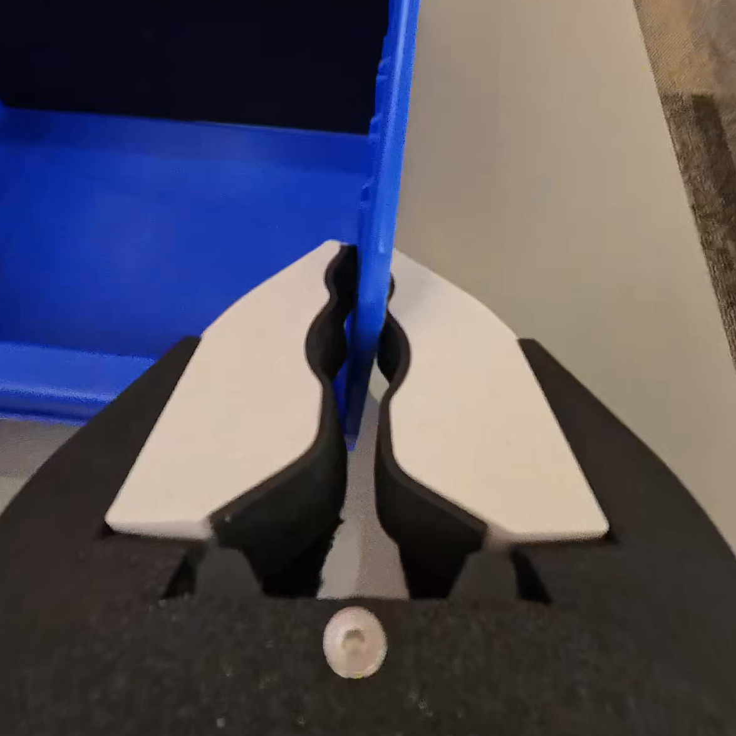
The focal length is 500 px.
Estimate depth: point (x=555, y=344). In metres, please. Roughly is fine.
Approximately 0.20 m.

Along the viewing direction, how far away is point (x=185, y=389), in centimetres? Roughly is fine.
8 cm from the camera.

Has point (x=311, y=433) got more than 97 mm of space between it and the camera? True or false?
False

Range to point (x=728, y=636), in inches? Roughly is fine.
Point (x=728, y=636) sits about 2 in away.

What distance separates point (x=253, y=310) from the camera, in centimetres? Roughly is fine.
Close to 10 cm.

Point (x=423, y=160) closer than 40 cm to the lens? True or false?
True

